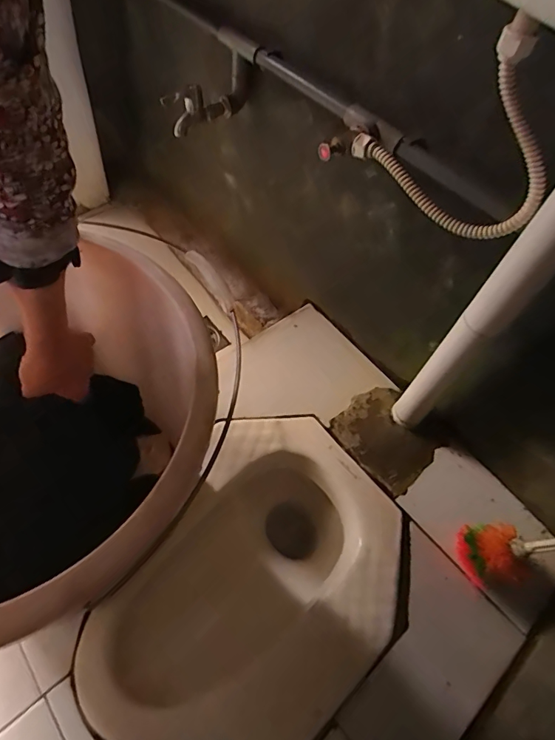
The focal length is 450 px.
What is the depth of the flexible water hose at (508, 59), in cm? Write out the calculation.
Edges: (354, 157), (534, 21)
Real size: about 22.8 cm
Size in pixels = sqrt((534 - 354)^2 + (157 - 21)^2) = 226 px
Distance from the camera = focal length * real size / size in pixels = 450 * 22.8 / 226 = 45.4 cm
